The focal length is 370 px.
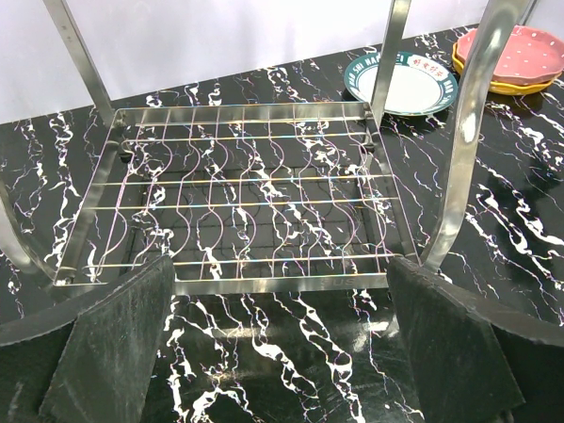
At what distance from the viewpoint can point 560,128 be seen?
604mm

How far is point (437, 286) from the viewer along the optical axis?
10.6cm

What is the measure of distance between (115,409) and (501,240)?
496 millimetres

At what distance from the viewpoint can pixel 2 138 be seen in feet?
2.016

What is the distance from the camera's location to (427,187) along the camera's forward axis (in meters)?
0.528

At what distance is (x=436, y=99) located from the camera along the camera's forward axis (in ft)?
2.116

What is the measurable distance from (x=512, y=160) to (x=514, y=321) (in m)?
0.576

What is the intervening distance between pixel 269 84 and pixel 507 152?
42.6 cm

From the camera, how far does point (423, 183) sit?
1.747 ft

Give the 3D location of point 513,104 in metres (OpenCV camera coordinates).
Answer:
(0.416, -0.193, 0.649)

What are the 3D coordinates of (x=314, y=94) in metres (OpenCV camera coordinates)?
(0.059, -0.213, 0.674)

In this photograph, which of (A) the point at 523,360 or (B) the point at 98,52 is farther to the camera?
(B) the point at 98,52

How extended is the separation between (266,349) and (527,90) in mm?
641

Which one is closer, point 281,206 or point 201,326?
point 201,326

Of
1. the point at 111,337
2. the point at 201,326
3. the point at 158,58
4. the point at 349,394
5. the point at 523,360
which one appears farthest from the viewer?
the point at 158,58

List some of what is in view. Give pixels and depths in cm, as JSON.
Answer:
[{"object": "orange plate", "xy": [503, 87], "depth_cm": 64.8}]

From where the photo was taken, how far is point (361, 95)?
64.8cm

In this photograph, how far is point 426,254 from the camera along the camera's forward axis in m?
0.349
